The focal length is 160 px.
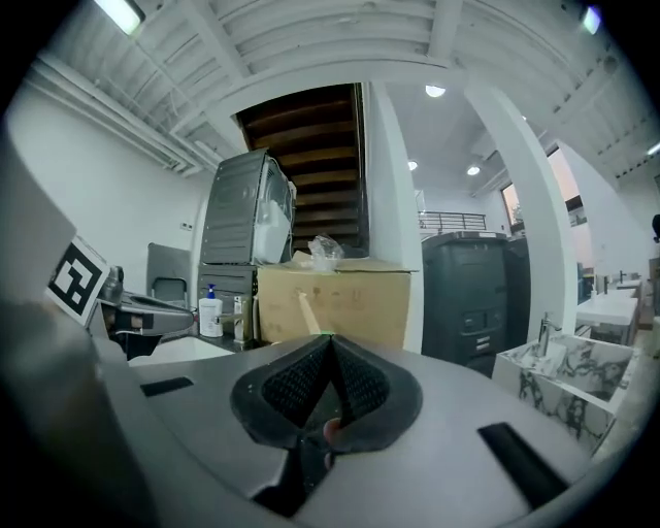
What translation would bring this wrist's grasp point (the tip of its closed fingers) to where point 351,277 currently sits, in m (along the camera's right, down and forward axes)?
(0.069, 0.003, 0.348)

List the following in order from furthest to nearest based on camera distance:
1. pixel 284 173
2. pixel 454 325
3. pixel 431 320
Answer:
pixel 284 173, pixel 431 320, pixel 454 325

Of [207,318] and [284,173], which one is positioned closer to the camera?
[207,318]

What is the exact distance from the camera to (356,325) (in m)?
0.46

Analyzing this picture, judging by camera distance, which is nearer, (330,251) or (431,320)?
(330,251)

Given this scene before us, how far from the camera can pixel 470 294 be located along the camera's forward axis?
0.66 meters

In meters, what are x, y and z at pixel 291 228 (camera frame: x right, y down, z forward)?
(-0.327, -0.258, 1.278)

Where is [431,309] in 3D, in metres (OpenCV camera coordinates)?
(0.597, 0.301, 0.800)

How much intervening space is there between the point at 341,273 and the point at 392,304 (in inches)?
7.14

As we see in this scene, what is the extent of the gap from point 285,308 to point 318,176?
69.44 inches

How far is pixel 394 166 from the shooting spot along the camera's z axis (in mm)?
723

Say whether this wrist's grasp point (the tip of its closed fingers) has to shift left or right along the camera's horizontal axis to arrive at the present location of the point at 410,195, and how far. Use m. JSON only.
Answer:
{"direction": "right", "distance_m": 0.407}

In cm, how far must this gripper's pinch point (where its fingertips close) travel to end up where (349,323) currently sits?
38.9

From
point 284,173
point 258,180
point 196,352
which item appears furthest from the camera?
point 284,173

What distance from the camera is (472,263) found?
0.68m

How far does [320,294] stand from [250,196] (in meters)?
0.83

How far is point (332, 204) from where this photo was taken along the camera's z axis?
6.931ft

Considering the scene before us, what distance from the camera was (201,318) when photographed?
47.0 cm

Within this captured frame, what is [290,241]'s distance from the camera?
1259 mm

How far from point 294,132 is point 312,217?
114.1 centimetres

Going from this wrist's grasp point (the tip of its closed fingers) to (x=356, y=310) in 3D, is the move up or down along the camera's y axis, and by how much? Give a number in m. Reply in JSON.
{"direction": "down", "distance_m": 0.105}

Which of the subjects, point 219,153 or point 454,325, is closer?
point 454,325

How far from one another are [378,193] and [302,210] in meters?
1.30

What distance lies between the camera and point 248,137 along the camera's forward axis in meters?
1.40

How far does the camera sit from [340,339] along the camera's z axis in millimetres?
99

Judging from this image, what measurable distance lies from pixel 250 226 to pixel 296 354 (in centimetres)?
95.6

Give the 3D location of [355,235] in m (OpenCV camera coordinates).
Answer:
(0.393, -0.366, 2.402)
